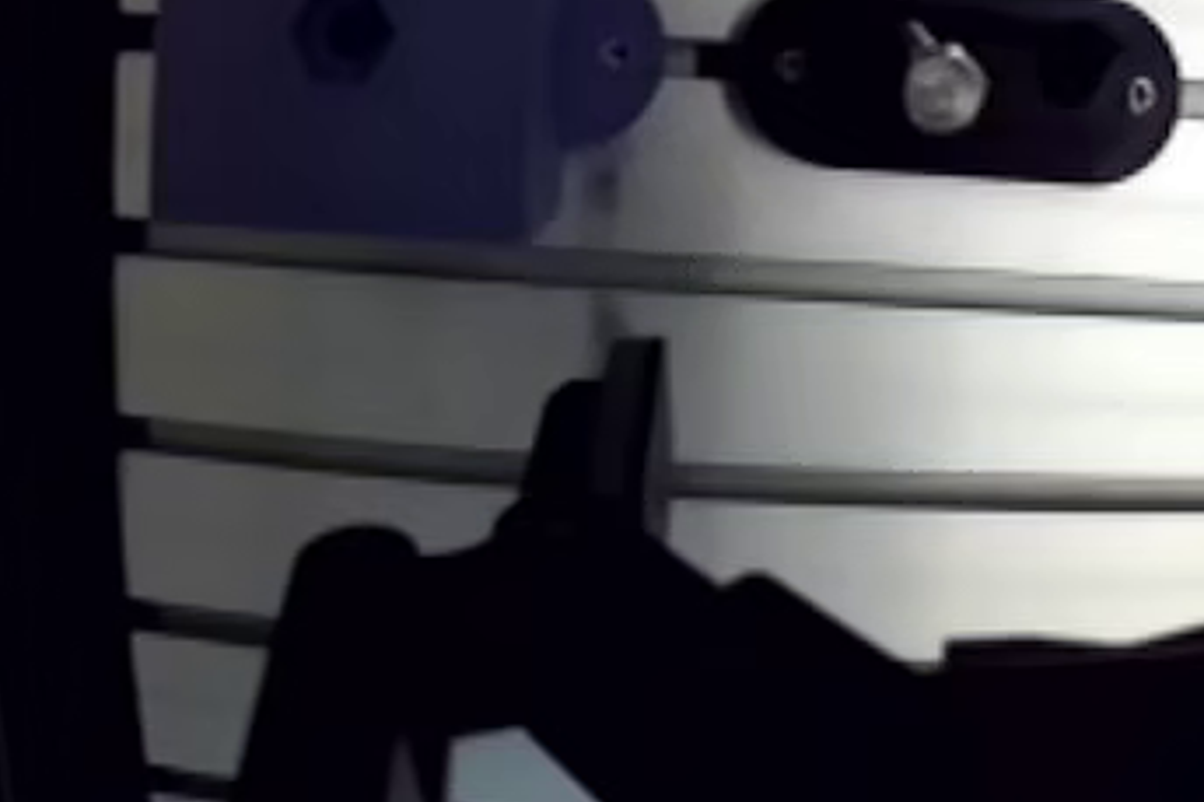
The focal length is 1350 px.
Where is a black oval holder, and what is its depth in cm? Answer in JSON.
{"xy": [960, 75], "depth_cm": 26.3}
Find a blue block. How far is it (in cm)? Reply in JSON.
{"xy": [351, 29], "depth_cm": 23.8}
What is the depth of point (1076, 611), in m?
0.329
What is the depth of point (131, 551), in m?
0.312
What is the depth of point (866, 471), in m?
0.326
